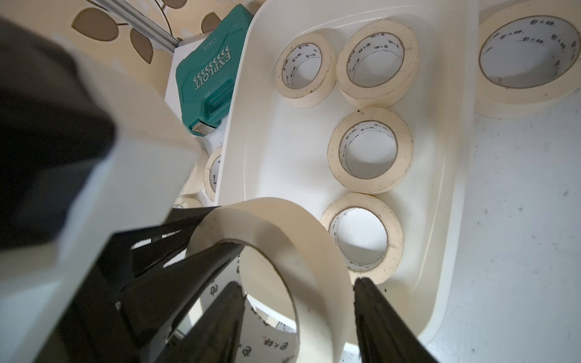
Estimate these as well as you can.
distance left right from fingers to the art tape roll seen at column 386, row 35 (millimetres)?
134 millimetres right
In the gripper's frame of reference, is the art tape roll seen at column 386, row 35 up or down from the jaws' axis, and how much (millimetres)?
129 millimetres up
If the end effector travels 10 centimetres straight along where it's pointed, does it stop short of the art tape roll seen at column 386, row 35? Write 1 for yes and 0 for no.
1
